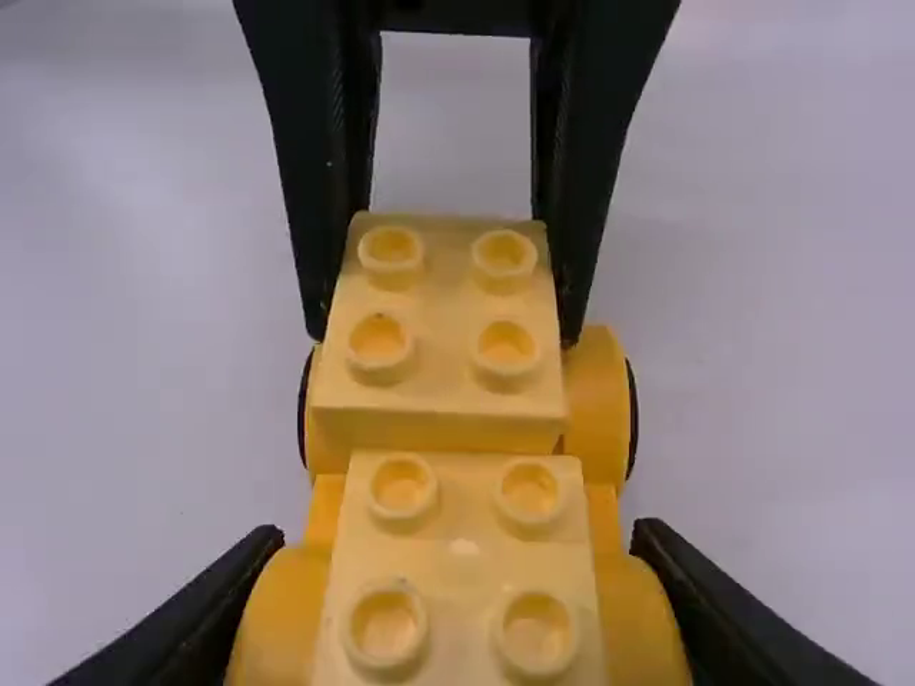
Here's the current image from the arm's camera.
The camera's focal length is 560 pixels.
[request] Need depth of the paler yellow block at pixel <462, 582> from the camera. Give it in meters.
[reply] 0.065 m
